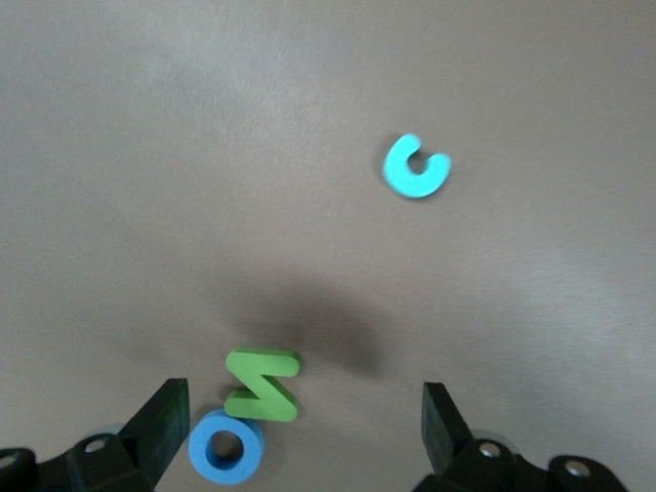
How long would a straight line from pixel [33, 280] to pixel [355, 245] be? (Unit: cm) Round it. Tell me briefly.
Looks like 15 cm.
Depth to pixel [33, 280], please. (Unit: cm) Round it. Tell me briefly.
It's 18 cm away.
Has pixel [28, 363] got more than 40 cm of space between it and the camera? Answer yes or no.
no
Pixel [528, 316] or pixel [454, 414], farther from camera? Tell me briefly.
Pixel [528, 316] is further away.
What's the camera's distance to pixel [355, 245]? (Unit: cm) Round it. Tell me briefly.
Roughly 17 cm from the viewpoint.
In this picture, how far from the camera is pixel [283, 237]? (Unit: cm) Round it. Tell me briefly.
Estimated at 18 cm.
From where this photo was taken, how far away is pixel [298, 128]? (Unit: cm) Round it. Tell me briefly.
Depth: 17 cm.
